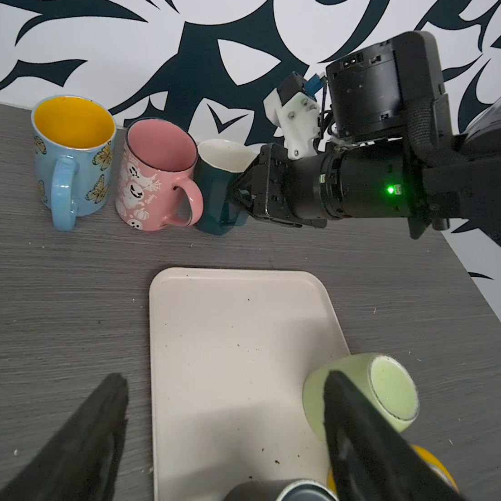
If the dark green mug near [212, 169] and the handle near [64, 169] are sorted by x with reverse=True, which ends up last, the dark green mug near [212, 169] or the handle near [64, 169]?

the handle

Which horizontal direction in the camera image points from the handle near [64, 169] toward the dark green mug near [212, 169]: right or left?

right

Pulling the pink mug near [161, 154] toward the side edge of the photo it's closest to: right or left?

left

